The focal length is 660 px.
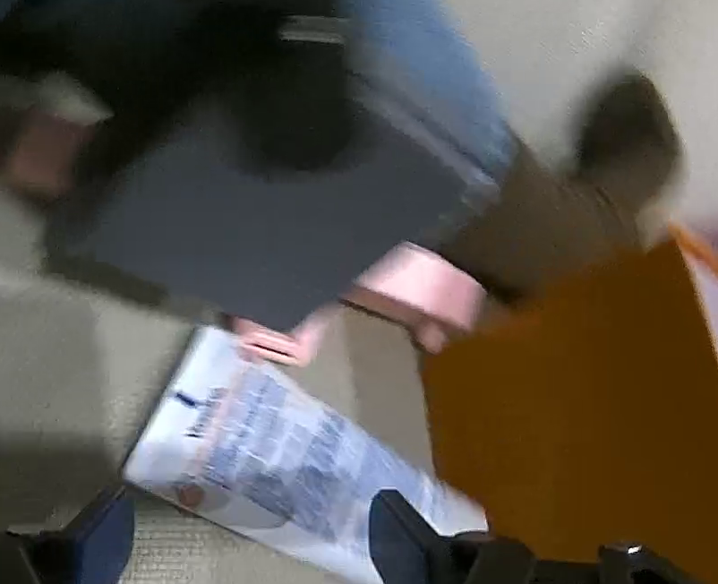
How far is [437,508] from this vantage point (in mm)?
206

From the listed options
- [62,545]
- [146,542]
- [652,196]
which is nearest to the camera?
[62,545]

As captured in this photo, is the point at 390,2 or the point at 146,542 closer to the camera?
the point at 146,542

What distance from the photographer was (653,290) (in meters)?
0.20

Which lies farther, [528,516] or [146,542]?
[528,516]

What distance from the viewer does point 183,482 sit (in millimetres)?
178

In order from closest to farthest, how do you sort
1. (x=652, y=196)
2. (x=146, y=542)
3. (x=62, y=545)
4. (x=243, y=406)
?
(x=62, y=545) < (x=146, y=542) < (x=243, y=406) < (x=652, y=196)

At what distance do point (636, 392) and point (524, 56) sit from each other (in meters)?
0.25

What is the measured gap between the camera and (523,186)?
315 millimetres

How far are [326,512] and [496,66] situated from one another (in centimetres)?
29.0

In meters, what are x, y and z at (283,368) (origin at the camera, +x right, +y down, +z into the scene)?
(-0.025, 0.026, 0.225)

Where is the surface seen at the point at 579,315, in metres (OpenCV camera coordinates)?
(0.075, 0.007, 0.219)

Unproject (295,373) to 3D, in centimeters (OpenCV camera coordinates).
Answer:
(-2.1, 2.8, 22.8)

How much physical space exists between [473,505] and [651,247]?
0.11 meters

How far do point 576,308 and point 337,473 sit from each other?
3.84 inches

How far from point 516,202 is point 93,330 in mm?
202

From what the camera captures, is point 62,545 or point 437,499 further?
point 437,499

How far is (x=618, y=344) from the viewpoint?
0.20 metres

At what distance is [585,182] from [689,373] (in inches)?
9.67

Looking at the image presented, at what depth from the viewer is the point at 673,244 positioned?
0.639ft

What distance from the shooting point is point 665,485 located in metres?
0.18

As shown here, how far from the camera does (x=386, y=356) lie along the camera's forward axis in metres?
0.26

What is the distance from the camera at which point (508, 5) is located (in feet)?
1.16
